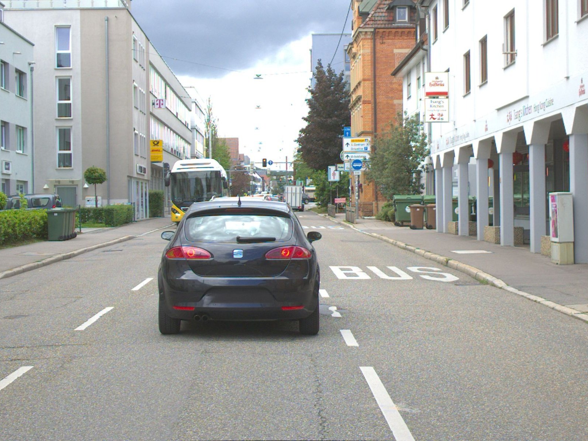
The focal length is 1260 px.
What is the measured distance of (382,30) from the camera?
77814 mm

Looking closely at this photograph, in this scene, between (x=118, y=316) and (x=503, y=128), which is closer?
(x=118, y=316)

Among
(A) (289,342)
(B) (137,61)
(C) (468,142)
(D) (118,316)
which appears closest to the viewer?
(A) (289,342)

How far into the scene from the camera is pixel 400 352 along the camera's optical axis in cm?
1218

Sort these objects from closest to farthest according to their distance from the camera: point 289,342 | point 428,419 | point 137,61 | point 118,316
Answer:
1. point 428,419
2. point 289,342
3. point 118,316
4. point 137,61

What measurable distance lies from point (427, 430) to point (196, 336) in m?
5.41

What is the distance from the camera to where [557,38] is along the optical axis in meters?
27.6

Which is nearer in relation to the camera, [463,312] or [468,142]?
[463,312]

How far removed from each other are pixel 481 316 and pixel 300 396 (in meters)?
6.81

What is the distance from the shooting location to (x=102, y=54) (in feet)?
228

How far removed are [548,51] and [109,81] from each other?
44411 mm

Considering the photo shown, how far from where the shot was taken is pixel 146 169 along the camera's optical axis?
72.3 metres

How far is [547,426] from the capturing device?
8.40 m

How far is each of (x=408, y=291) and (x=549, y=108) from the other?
1011 cm

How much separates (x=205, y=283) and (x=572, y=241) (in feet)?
44.7

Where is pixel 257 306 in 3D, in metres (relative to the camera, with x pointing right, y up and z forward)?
(-0.36, -0.85, 12.57)

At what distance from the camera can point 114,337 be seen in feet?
43.9

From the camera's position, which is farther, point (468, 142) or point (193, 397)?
point (468, 142)

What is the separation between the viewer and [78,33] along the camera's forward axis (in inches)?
2843

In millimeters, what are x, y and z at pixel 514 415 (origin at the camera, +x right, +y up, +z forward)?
(1546, -1355, 8853)

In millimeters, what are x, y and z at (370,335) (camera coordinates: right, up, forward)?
(825, -1239, 13643)

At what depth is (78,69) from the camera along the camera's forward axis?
6945 cm

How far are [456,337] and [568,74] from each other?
14.1 meters
